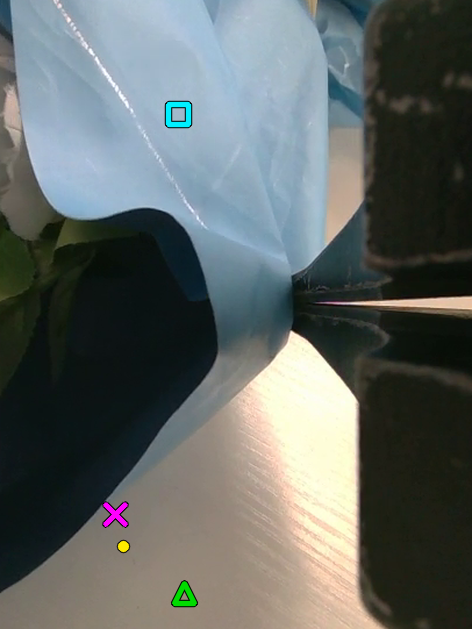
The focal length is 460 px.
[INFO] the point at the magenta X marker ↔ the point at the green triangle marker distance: 26 mm
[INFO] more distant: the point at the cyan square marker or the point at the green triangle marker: the point at the cyan square marker
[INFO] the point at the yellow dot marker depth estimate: 116 mm
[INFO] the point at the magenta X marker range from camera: 119 mm
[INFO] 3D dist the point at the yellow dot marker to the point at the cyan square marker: 125 mm
